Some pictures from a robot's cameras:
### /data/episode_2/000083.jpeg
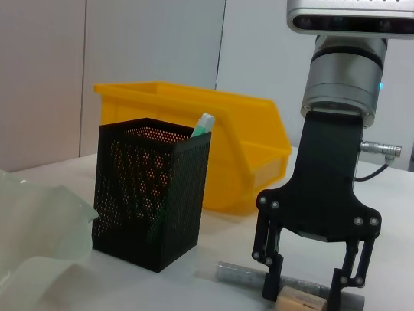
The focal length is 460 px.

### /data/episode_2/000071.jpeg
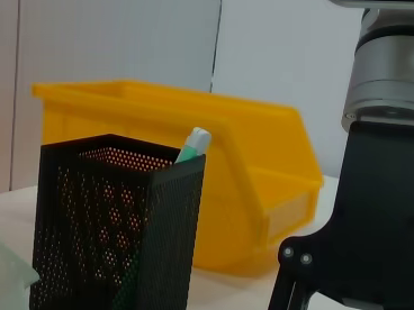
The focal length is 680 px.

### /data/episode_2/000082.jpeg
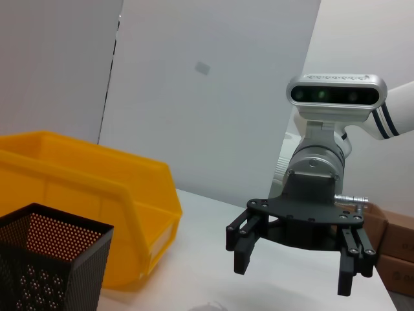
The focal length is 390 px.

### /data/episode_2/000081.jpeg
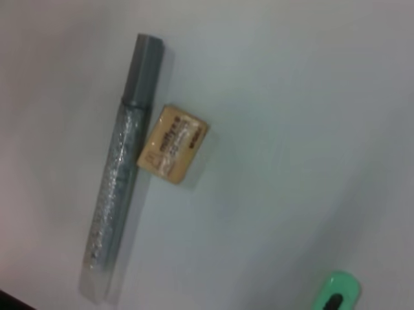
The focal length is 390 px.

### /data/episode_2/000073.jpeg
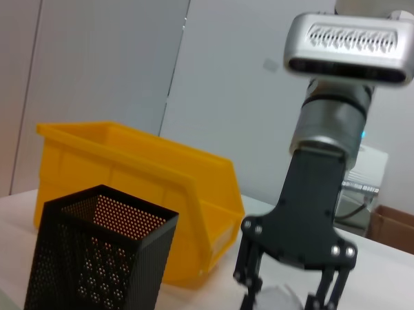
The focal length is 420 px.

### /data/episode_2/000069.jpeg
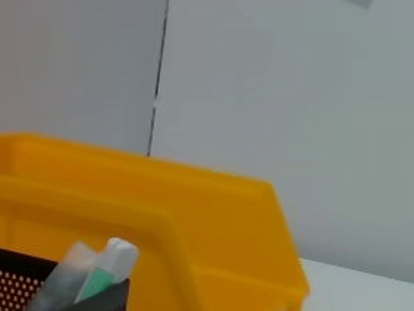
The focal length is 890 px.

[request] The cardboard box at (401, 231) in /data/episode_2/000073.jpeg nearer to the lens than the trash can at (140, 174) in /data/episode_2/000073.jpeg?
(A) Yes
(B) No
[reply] B
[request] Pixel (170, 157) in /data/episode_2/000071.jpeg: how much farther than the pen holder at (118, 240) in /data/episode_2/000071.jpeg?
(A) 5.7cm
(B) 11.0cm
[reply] A
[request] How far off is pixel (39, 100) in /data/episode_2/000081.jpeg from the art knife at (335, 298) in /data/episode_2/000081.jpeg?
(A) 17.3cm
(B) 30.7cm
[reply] A
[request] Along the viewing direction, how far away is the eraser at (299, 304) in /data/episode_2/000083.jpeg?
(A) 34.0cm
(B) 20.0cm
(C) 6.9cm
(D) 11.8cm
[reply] A
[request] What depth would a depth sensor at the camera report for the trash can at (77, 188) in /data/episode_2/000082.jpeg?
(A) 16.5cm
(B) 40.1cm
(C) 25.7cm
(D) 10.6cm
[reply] B
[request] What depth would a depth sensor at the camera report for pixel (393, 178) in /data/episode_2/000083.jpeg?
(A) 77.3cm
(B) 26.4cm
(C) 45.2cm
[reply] A
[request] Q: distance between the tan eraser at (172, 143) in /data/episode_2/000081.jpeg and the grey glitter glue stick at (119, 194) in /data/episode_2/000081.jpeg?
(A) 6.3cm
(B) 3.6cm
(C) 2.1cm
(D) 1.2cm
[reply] B
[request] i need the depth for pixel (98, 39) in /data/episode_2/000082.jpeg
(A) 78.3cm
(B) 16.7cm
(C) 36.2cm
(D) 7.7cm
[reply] A
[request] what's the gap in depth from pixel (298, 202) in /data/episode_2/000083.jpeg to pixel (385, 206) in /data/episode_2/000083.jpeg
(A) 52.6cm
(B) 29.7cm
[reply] B
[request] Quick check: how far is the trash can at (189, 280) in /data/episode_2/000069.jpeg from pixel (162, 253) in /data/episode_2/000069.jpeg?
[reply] 1.9cm
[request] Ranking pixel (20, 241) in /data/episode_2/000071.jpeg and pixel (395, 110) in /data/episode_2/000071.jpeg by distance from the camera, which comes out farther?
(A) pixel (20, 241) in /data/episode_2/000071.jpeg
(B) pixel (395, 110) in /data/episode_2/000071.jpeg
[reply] A
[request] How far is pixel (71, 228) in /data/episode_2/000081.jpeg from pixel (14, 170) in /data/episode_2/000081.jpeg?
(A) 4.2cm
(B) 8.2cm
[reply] A
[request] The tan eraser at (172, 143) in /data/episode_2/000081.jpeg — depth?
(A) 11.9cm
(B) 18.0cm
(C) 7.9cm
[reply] B
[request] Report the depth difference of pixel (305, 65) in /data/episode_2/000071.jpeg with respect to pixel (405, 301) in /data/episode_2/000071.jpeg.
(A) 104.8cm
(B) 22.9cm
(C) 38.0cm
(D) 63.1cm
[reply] D
